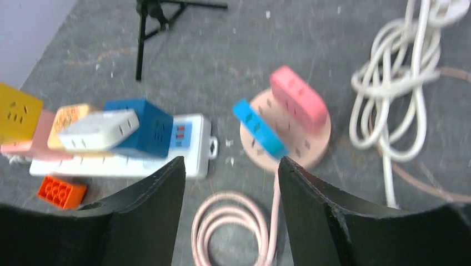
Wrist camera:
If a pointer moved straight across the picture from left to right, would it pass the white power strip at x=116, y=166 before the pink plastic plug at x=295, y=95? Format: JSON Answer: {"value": "yes"}
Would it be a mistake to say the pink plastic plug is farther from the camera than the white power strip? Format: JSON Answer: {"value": "yes"}
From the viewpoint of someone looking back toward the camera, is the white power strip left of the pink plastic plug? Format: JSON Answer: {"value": "no"}
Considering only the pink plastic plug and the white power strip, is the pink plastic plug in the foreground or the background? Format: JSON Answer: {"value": "the foreground"}
